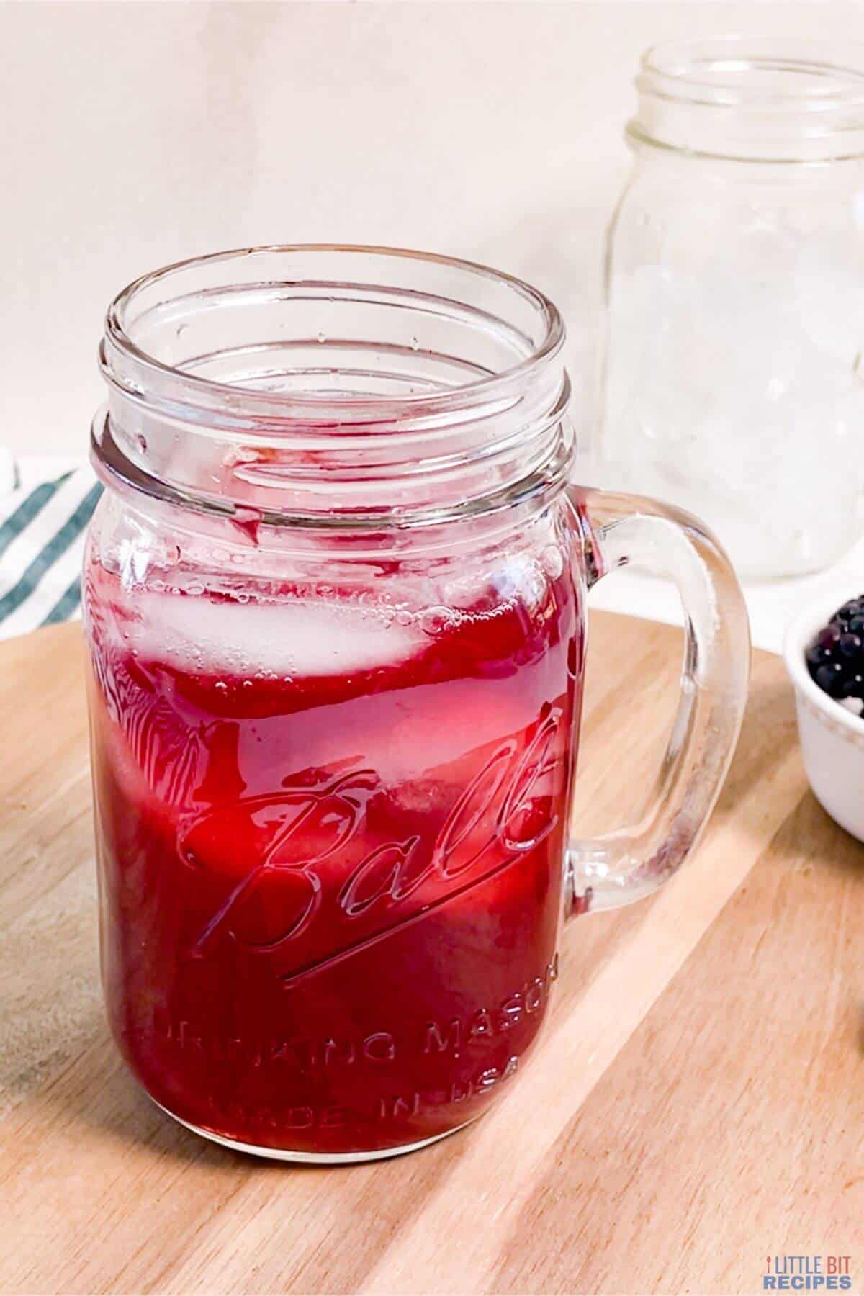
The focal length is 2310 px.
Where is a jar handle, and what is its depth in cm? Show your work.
Pixel: (698, 695)
Endpoints: (656, 889), (675, 508)
Span in the image = √((675 − 656)² + (889 − 508)²) = 381 px
True span ≈ 6.7 cm
Distance from the camera = focal length × true span ÷ span in the image = 2310 × 6.7 ÷ 381 = 40.6 cm
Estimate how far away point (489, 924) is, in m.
0.372
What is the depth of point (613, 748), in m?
0.507
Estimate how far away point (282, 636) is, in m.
0.342
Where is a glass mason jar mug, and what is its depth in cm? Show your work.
Pixel: (356, 693)
Endpoints: (343, 1160), (363, 253)
Span in the image = √((363 − 343)² + (1160 − 253)²) = 907 px
True span ≈ 14.1 cm
Distance from the camera = focal length × true span ÷ span in the image = 2310 × 14.1 ÷ 907 = 35.9 cm
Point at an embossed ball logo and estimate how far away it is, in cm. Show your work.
Pixel: (382, 871)
Endpoints: (196, 936), (551, 796)
Span in the image = √((551 − 196)² + (936 − 796)²) = 382 px
True span ≈ 5.9 cm
Distance from the camera = focal length × true span ÷ span in the image = 2310 × 5.9 ÷ 382 = 35.7 cm
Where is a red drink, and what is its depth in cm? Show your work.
Pixel: (330, 849)
Endpoints: (315, 1150), (341, 590)
Span in the image = √((341 − 315)² + (1150 − 590)²) = 561 px
True span ≈ 8.7 cm
Distance from the camera = focal length × true span ÷ span in the image = 2310 × 8.7 ÷ 561 = 35.8 cm
